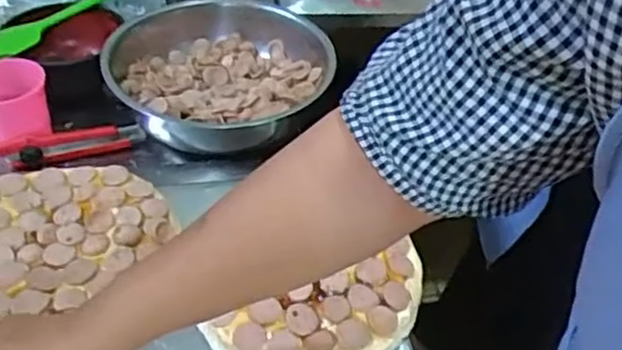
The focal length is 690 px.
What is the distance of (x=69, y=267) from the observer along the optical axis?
58.9 cm

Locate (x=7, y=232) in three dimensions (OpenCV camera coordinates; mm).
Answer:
(-262, 49, 620)

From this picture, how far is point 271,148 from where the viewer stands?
78.7 centimetres

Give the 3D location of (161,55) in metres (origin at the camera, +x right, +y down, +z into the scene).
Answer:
(-0.194, -0.155, 0.905)

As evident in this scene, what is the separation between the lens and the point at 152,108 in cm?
76.3

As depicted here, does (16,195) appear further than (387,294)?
Yes

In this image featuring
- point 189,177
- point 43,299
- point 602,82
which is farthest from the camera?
point 189,177

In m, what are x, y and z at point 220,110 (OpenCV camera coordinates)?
(-0.103, -0.074, 0.792)

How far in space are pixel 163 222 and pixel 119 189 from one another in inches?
2.25

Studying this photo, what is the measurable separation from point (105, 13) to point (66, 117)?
0.143m

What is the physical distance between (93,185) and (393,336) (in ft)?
1.011

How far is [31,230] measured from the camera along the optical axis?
62.2 cm

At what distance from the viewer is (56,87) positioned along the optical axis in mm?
848

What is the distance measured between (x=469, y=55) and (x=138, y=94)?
1.853 feet

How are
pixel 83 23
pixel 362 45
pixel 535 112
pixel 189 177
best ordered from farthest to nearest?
pixel 362 45 > pixel 83 23 > pixel 189 177 > pixel 535 112

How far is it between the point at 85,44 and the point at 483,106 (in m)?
0.731

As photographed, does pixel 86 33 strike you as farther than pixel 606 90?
Yes

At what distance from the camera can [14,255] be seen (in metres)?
0.602

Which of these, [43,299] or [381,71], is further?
[43,299]

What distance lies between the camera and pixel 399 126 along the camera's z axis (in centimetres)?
35.2

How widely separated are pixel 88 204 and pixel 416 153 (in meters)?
0.381

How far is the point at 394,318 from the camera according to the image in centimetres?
57.5

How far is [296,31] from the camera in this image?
89.9 centimetres
